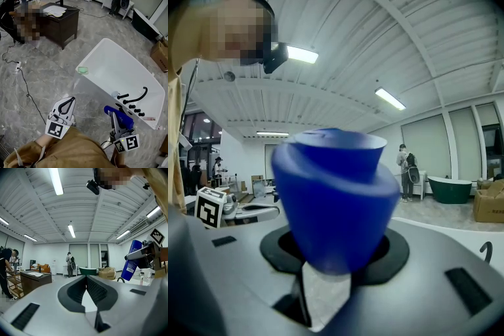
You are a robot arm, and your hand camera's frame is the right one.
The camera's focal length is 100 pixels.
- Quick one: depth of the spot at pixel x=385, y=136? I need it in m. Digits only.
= 3.67
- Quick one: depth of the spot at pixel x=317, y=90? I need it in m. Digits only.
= 1.72
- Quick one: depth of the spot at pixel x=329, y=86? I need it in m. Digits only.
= 1.72
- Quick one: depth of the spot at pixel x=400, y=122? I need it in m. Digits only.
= 3.05
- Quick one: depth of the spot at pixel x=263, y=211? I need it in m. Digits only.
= 0.21
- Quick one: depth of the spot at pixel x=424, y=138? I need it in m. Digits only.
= 2.49
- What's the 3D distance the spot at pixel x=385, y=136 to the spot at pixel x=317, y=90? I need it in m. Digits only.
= 3.12
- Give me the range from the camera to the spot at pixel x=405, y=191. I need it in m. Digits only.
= 2.46
